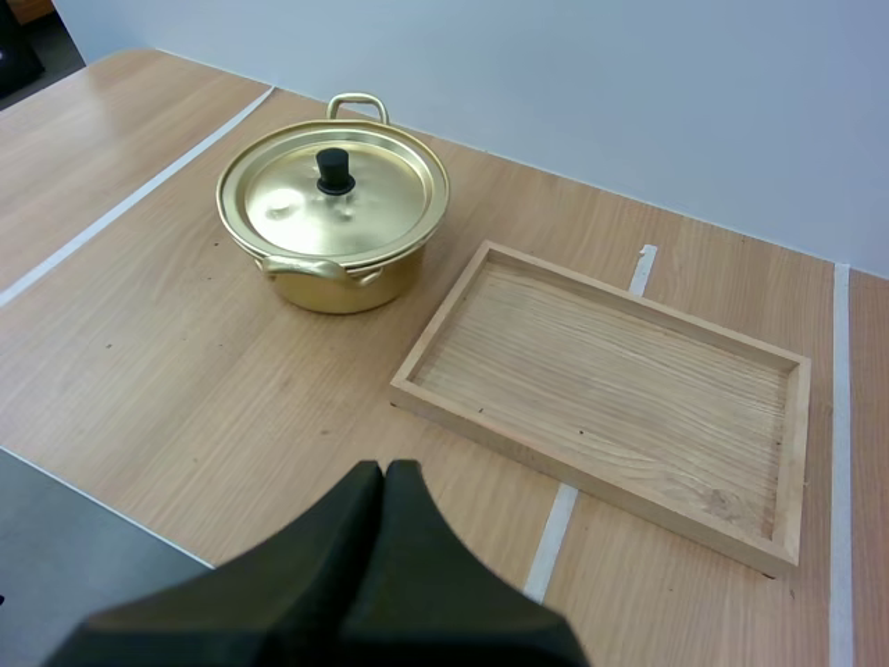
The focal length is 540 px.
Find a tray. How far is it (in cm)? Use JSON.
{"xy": [597, 367], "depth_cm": 39.3}
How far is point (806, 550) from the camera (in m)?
0.33
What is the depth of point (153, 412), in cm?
36.3
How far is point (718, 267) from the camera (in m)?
0.47
